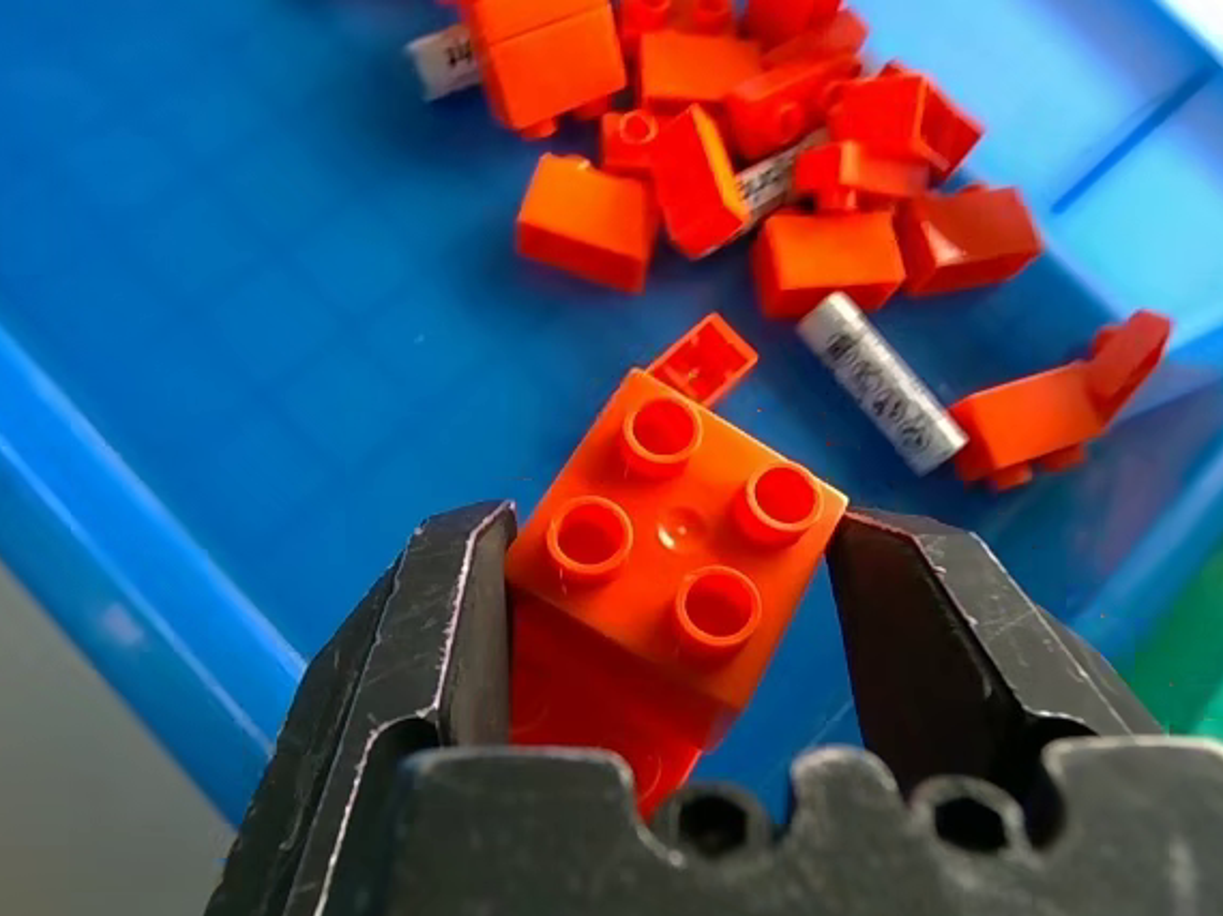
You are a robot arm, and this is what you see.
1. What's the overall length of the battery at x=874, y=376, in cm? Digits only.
4.6
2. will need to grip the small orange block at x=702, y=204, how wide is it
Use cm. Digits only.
1.7
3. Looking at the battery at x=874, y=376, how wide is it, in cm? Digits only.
1.3
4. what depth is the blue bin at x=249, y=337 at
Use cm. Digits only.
18.4
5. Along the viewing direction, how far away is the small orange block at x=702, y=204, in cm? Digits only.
18.3
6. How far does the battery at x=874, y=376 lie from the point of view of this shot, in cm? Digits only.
19.1
